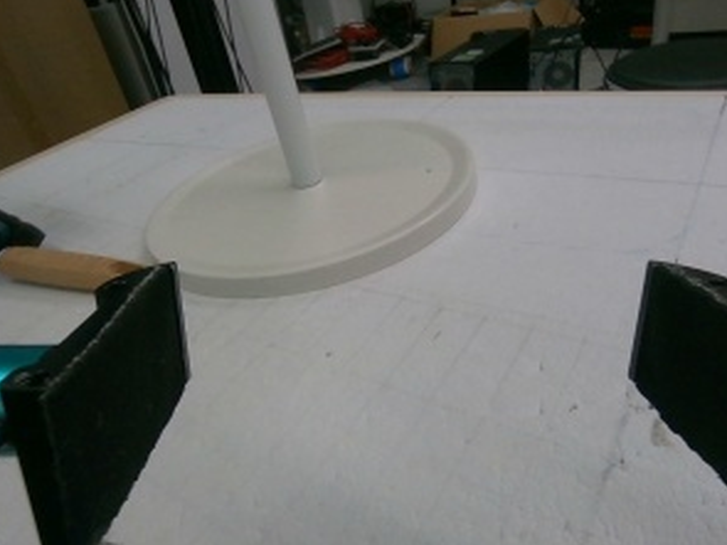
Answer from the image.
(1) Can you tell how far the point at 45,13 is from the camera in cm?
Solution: 155.8
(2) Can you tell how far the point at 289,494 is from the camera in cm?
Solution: 16.6
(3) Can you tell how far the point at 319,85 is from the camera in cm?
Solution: 260.4
